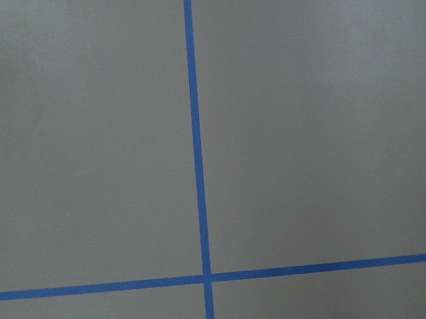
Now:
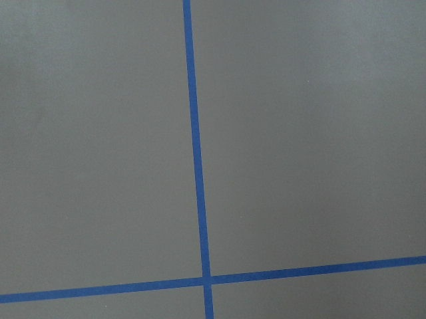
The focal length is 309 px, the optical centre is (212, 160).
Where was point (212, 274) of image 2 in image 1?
[213, 271]
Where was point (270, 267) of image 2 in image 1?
[271, 265]
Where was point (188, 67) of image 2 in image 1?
[189, 64]
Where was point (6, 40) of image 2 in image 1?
[6, 37]
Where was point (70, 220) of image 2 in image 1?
[70, 217]
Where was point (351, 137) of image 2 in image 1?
[351, 135]
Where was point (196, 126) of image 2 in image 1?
[196, 124]
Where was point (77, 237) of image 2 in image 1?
[77, 235]
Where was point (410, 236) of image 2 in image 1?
[410, 234]
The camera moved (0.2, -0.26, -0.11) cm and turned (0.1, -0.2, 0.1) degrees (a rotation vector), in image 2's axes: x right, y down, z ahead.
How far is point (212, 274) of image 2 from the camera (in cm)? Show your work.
In image 1: (213, 271)
Lens distortion: small
Without the rotation = (213, 271) rotated by (-0.1, 0.2, -0.1) degrees = (214, 272)
Parallax in x = 214 - 212 = 2 px, too small to triangulate
Estimated depth ~ 38.9 cm
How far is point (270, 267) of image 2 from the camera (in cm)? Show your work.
In image 1: (271, 265)
Lens distortion: small
Without the rotation = (271, 265) rotated by (-0.1, 0.2, -0.1) degrees = (272, 266)
Parallax in x = 272 - 270 = 2 px, too small to triangulate
Estimated depth ~ 39.2 cm
